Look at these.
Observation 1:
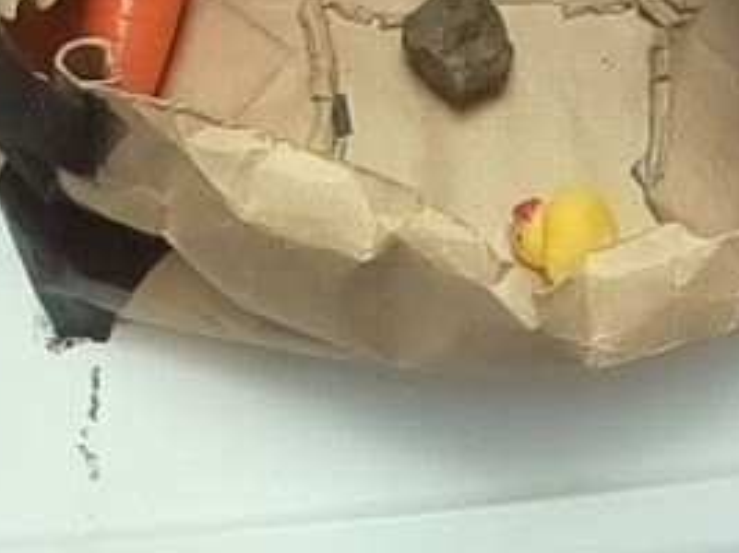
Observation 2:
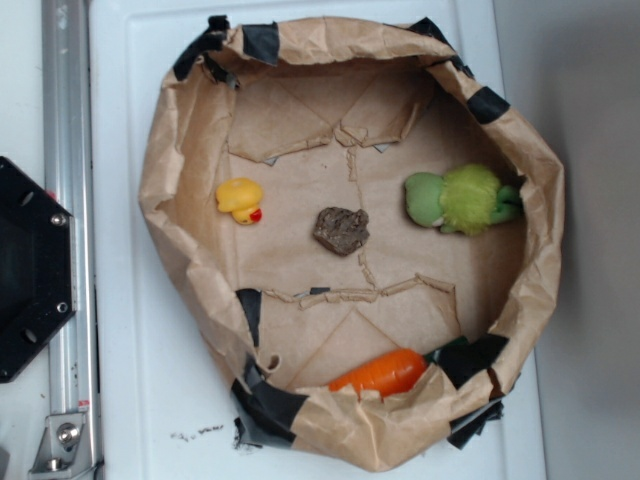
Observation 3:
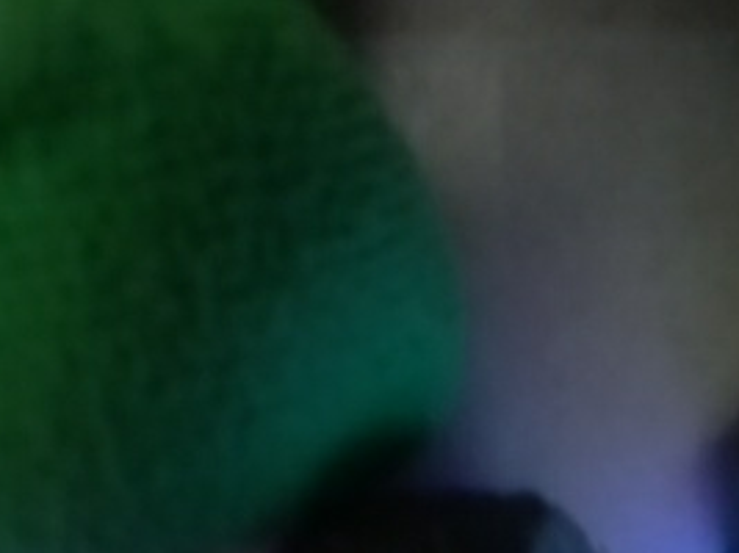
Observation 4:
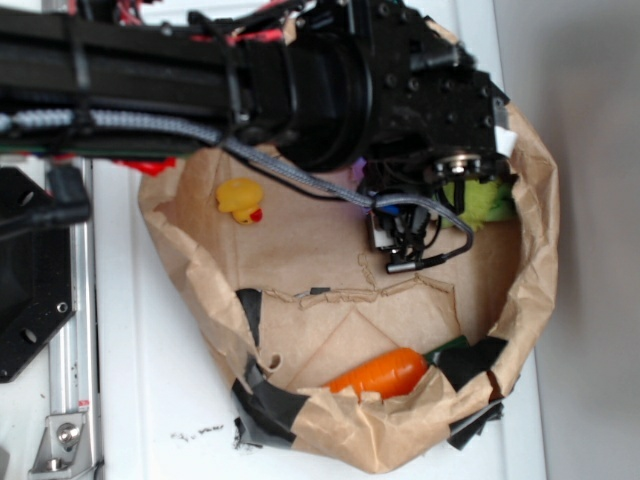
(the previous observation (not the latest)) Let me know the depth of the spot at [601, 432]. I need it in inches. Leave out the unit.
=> 2.4
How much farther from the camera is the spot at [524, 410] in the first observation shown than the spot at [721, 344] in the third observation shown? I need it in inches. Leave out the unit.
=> 8.7
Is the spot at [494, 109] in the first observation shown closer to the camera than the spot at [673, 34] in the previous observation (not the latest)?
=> no
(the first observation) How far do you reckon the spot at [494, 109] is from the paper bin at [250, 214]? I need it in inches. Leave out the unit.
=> 5.3
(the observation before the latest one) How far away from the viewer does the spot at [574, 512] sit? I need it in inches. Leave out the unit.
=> 2.4
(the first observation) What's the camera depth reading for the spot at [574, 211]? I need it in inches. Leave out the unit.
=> 11.2
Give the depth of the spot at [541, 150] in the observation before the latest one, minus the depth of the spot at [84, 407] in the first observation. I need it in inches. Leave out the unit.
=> -9.1
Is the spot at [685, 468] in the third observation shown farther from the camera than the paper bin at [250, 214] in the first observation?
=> no
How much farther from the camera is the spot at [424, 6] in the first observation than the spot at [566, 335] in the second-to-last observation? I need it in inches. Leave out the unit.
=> 9.4
